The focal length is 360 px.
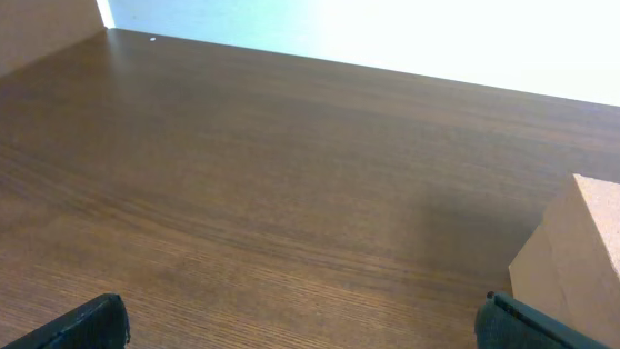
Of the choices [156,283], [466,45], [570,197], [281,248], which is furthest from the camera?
[466,45]

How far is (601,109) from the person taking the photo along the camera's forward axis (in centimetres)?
52.7

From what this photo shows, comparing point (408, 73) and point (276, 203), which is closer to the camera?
point (276, 203)

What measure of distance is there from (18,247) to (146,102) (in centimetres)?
24.2

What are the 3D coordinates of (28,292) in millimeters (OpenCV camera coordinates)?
(-202, 85, 253)

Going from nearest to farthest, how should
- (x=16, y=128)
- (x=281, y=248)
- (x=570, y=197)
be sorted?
(x=570, y=197) < (x=281, y=248) < (x=16, y=128)

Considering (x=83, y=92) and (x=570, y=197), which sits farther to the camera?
(x=83, y=92)

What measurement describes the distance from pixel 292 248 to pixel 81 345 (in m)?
0.227

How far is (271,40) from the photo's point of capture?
2.031ft

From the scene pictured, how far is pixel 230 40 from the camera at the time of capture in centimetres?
63.8

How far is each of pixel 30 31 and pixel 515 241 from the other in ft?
2.289

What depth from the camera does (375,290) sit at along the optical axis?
27.1 cm

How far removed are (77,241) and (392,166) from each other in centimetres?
30.5

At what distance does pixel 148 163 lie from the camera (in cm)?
37.3

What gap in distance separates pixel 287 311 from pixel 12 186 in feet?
0.957

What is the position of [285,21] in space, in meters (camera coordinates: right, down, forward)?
(-0.041, -0.249, 0.594)

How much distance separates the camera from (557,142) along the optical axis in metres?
0.450

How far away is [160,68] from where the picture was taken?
55.5 cm

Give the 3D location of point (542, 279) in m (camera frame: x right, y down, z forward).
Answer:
(0.153, 0.069, 0.233)

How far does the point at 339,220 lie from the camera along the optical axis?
1.067 ft

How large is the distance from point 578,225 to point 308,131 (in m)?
0.290

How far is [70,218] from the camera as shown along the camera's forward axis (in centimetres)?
31.0

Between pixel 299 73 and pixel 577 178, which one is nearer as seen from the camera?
pixel 577 178
